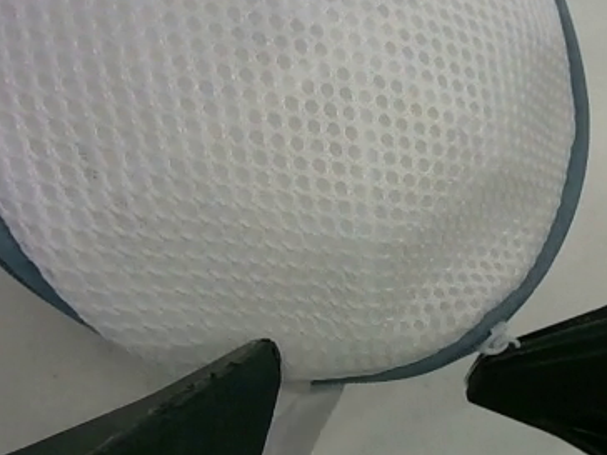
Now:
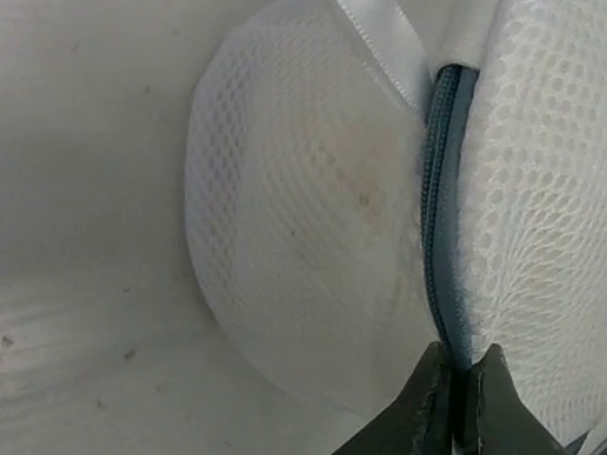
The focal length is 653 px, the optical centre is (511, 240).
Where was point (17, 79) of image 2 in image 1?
out of view
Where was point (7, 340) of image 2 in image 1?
out of view
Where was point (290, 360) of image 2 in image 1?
hidden
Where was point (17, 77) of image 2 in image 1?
out of view
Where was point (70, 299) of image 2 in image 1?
out of view
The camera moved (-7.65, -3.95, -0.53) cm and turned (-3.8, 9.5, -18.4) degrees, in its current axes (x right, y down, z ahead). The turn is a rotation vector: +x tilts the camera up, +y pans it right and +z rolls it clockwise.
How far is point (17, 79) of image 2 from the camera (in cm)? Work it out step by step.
Match in image 1: out of view, so can't triangulate
Depth by eye ≈ 16.6 cm
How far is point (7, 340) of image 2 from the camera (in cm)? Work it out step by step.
Match in image 1: out of view, so can't triangulate
Depth by eye ≈ 17.0 cm
